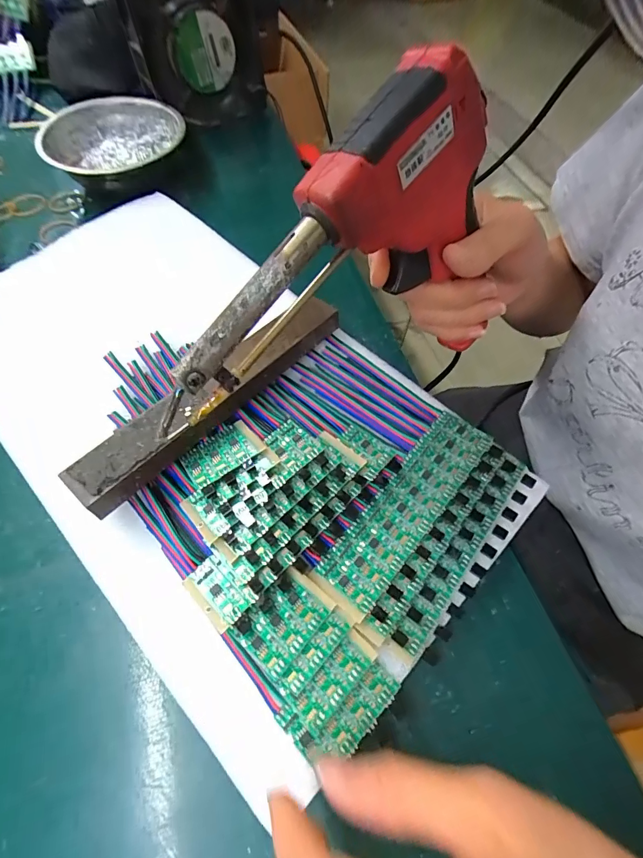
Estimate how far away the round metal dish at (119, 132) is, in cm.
39.3
